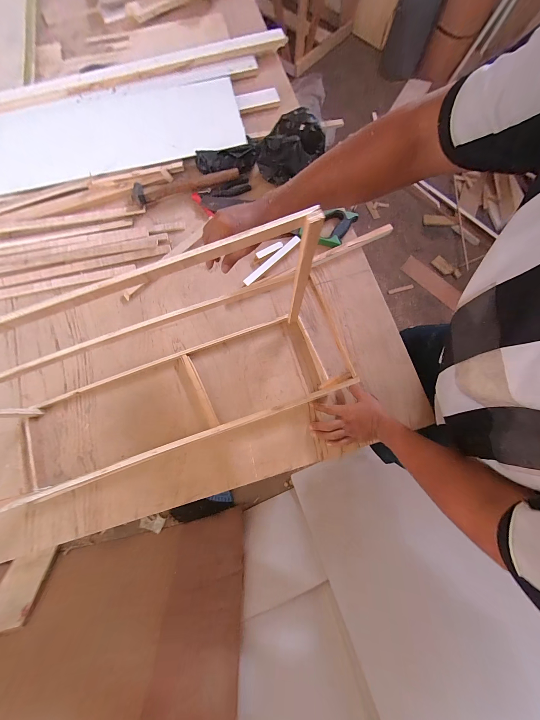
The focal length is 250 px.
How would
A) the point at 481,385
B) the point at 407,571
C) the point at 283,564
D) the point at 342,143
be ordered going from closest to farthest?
the point at 481,385
the point at 342,143
the point at 407,571
the point at 283,564

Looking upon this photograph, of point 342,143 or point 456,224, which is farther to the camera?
point 456,224

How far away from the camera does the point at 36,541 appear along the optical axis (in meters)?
0.556

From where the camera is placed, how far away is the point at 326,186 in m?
0.390

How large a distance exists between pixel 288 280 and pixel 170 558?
1.274m

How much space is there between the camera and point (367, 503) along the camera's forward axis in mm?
1029

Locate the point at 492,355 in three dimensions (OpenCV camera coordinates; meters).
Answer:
(0.230, -0.005, 0.262)

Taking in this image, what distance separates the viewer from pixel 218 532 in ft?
3.840

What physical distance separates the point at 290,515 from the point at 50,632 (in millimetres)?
1053

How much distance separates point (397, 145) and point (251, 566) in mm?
1249

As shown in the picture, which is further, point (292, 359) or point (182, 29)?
point (182, 29)

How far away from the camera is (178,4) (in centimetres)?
89.9

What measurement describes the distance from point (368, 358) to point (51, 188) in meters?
1.004

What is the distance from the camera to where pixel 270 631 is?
2.532 feet

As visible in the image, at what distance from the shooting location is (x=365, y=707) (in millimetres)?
616

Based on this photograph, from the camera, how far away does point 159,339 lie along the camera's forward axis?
66.9 cm

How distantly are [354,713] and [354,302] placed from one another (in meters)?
1.009

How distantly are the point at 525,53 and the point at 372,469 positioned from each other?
3.928 ft

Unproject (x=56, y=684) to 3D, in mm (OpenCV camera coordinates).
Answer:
(-758, 1153, 902)

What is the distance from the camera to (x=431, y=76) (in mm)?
1589

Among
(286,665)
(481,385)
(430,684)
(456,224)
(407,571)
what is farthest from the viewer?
(456,224)

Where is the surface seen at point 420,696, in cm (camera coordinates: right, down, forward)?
(35.2, 78.5, 59.1)

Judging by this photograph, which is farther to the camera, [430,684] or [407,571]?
[407,571]
